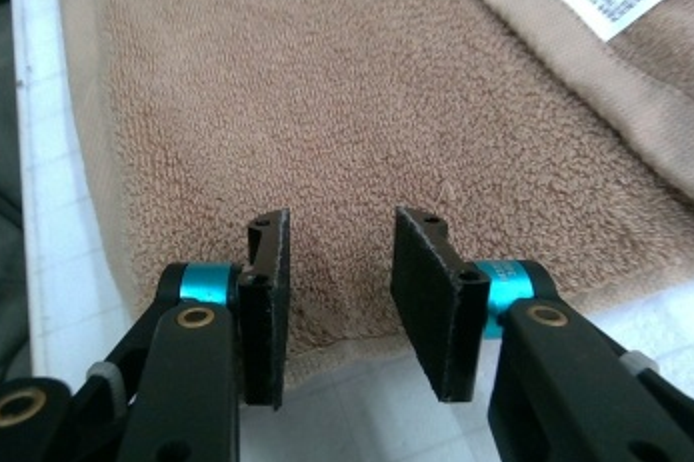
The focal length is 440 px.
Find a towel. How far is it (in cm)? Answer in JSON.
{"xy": [341, 105], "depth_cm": 12.8}
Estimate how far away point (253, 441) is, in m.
0.10
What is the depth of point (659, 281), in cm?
10.4
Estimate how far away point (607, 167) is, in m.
0.12
